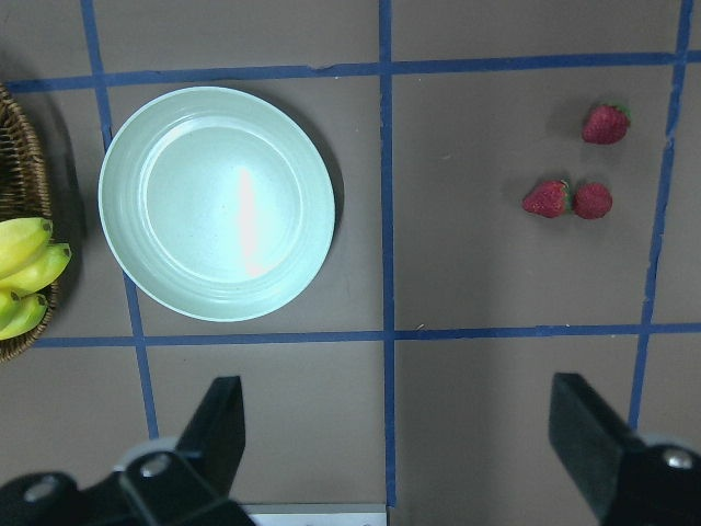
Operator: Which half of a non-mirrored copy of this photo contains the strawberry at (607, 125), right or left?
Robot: right
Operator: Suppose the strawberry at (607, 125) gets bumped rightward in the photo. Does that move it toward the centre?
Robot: no
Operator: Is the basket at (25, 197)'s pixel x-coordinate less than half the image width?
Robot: yes
